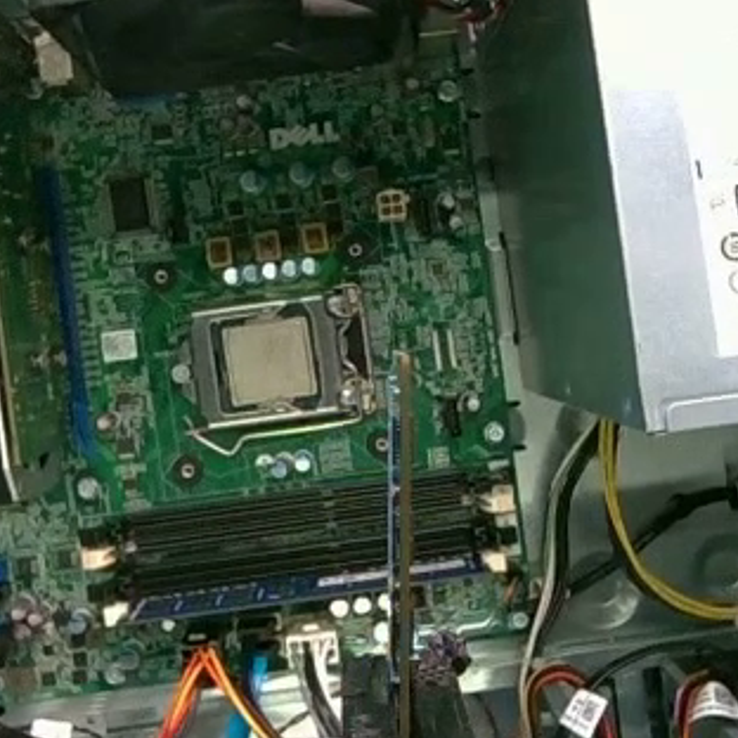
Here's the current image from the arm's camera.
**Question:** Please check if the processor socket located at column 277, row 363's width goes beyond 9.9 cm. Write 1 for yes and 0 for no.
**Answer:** 0

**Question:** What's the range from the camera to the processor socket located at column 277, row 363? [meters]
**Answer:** Close to 0.35 m.

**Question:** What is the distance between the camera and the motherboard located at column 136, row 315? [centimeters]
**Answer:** Around 36 cm.

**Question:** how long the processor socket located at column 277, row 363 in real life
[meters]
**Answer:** Approximately 0.07 m.

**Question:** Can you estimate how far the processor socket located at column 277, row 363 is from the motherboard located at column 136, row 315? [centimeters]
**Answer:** Straight line: 6 cm.

